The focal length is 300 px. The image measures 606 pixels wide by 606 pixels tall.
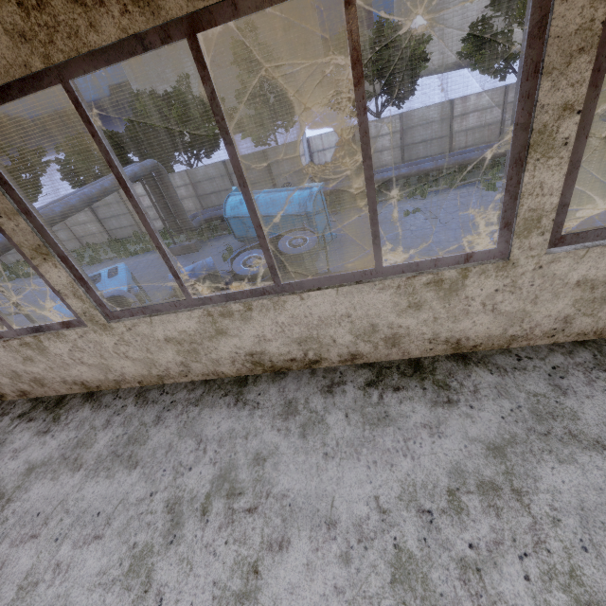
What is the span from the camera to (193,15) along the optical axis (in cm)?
134

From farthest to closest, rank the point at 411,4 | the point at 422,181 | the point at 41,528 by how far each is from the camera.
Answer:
the point at 411,4 > the point at 422,181 > the point at 41,528

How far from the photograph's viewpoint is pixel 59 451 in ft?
8.55

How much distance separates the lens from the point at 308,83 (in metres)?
78.2

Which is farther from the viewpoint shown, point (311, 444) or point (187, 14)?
point (311, 444)

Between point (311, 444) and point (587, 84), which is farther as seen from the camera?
point (311, 444)

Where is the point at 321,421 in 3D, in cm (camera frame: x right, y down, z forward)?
(14, 87, 223)

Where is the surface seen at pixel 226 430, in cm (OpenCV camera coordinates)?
(-60, 99, 237)

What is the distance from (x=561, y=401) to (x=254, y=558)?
6.83 feet

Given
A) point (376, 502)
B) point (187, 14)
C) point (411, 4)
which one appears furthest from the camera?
point (411, 4)

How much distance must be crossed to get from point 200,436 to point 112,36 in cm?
248

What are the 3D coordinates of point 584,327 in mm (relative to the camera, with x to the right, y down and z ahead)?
(2014, 173, 2166)

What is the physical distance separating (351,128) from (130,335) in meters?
20.2

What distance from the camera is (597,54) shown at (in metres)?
1.32

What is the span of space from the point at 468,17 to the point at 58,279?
304ft

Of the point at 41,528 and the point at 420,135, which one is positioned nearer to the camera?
the point at 41,528

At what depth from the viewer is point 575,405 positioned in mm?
1893

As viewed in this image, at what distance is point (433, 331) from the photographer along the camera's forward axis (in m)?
2.30

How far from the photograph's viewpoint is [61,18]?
136cm

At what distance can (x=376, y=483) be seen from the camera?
1.82 meters

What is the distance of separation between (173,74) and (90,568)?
91.4 metres

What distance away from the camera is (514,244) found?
1836 mm

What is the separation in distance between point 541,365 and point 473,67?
934 inches
